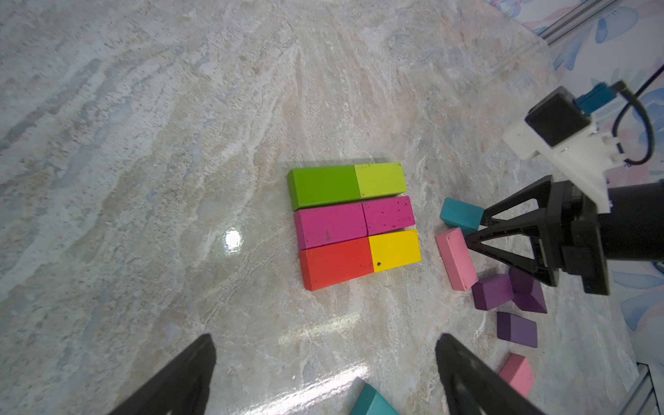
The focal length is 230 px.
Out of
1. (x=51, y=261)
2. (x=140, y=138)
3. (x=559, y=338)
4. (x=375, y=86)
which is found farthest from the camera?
(x=559, y=338)

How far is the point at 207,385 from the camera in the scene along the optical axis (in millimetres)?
89

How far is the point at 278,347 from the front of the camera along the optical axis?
169mm

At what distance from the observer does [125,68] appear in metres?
0.157

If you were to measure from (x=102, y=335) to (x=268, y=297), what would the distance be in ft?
0.306

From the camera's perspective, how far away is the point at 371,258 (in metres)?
0.202

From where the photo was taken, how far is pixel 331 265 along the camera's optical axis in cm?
18.3

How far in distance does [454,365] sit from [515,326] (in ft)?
0.918

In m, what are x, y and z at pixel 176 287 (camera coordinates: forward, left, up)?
(0.149, 0.096, -0.046)

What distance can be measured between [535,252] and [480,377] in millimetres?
208

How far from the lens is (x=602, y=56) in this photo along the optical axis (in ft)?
1.691

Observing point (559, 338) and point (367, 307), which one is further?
point (559, 338)

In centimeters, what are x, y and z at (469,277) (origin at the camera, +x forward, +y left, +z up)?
(25.5, -15.6, -6.8)

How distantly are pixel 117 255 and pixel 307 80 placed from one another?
19.7 cm

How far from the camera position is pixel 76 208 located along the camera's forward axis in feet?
0.440

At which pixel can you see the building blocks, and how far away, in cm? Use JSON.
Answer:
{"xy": [353, 224], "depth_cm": 20.0}

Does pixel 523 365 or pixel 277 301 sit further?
pixel 523 365

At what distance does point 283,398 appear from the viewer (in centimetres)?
16.5
